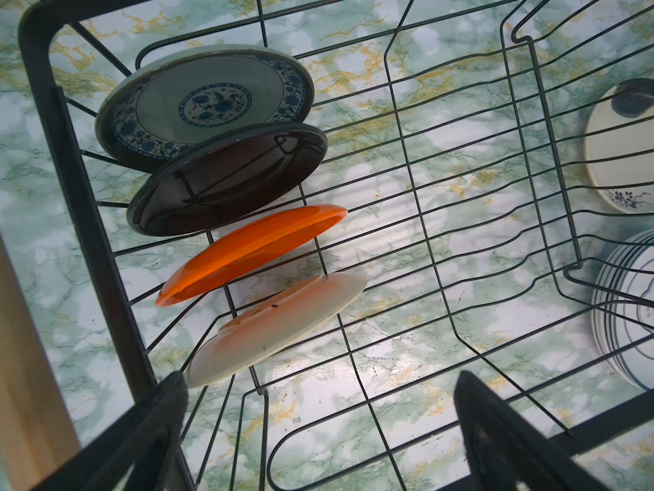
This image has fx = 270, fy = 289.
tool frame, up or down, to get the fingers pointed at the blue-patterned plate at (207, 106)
Up
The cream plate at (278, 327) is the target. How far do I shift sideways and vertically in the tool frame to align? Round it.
0.02 meters to the left, 0.04 meters down
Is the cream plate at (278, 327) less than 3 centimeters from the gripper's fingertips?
No
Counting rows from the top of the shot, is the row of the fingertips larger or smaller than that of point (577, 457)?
Smaller
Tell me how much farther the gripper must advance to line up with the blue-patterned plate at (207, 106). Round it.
~0.15 meters
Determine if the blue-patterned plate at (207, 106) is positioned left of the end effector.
Yes
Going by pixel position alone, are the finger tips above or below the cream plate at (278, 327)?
Below
